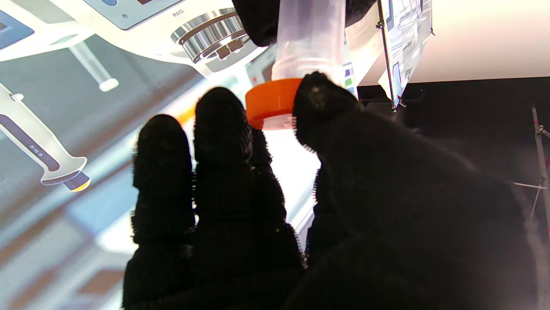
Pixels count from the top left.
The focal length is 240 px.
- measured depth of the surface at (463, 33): 116.7 inches.
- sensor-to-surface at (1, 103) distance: 15.3 inches.
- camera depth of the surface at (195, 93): 25.0 inches.
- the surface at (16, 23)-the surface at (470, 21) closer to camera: The surface at (16, 23).
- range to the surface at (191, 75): 24.7 inches.
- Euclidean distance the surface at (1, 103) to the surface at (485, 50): 170.4 inches.
